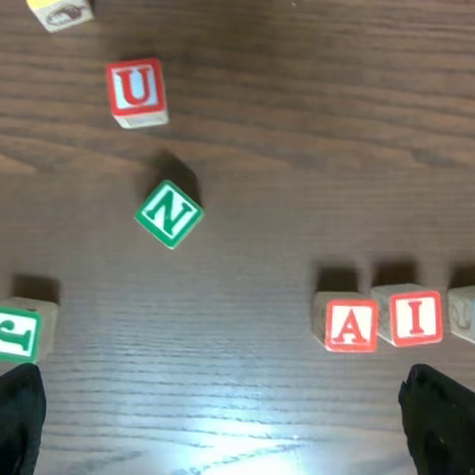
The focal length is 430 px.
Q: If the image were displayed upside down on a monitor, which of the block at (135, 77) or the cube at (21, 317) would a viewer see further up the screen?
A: the cube
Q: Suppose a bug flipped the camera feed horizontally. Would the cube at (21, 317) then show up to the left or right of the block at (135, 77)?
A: right
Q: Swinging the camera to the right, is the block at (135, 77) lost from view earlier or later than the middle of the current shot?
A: earlier
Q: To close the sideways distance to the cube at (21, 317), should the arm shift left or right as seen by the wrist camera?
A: left
